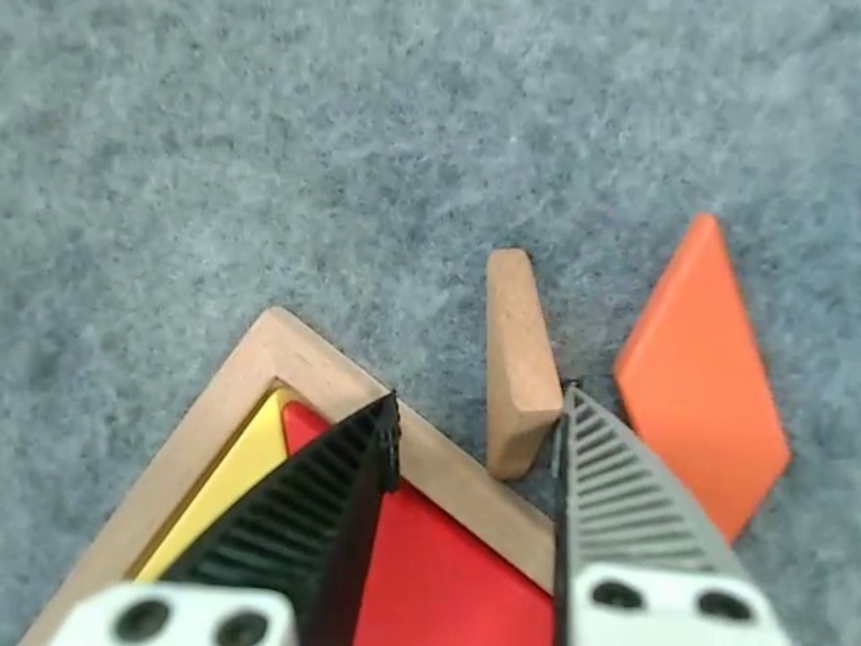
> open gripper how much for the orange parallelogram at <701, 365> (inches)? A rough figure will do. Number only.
1
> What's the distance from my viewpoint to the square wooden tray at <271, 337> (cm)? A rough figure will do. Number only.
12
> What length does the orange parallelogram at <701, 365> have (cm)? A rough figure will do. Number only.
5
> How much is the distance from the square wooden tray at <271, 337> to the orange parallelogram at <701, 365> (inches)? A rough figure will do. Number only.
3
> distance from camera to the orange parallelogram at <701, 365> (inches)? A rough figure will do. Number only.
4
